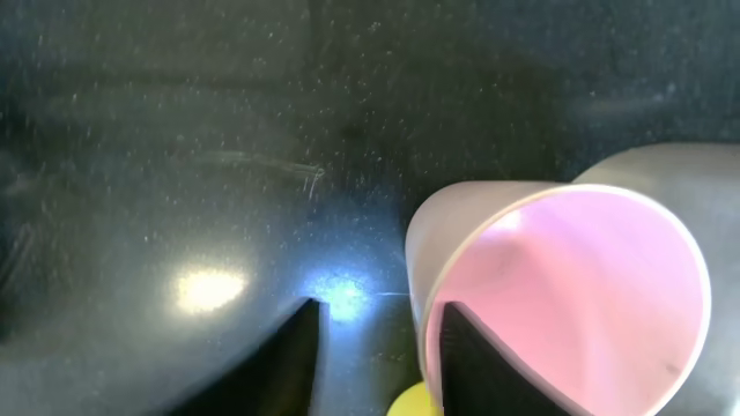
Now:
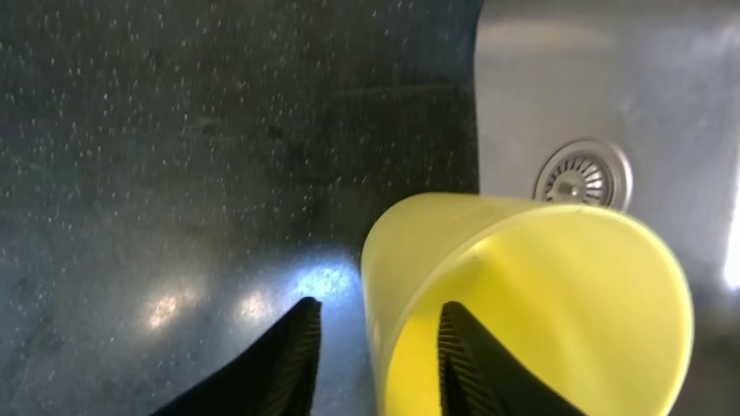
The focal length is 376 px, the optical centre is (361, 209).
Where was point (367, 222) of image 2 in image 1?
[396, 389]
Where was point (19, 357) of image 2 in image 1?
out of view
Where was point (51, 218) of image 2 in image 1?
[160, 359]
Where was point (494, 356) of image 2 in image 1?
on the gripper
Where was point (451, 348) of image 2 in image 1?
on the gripper
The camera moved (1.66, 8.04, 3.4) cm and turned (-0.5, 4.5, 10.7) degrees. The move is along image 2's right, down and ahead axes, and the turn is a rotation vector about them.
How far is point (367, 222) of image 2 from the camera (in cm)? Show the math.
Same point in image 1: (396, 389)
Lens distortion: small
With the camera's turn undone = (396, 389) rotated by (0.5, -4.5, -10.7) degrees = (399, 377)
Shift in y = 377 - 222 = 155 px
Pixels from centre = 377 - 209 = 168 px
Depth = (focal length * move down - pixels from centre * move ahead) / shift = (376 * 8.04 - 168 * 3.4) / 155 = (3023.04 - 571.2) / 155 = 2451.84 / 155 = 15.8 cm
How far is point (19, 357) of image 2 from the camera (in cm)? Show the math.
Same point in image 1: out of view, so can't triangulate
Estimated depth: about 13.2 cm
